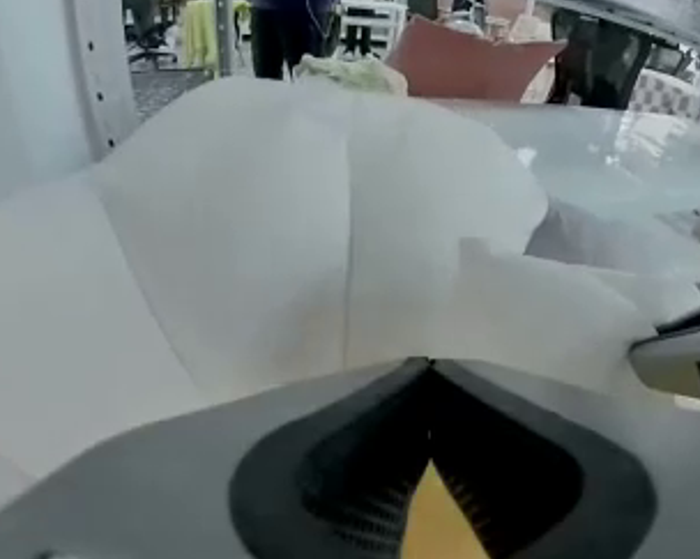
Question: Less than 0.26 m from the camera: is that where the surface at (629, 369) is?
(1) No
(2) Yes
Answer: 2

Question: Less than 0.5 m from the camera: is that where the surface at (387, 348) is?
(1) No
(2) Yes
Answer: 2

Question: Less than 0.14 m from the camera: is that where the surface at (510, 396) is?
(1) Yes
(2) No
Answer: 1

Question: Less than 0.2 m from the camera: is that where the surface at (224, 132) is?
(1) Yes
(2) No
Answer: 2

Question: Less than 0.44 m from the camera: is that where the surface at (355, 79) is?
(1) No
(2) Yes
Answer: 1

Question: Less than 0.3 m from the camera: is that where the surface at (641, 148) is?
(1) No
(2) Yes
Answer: 1

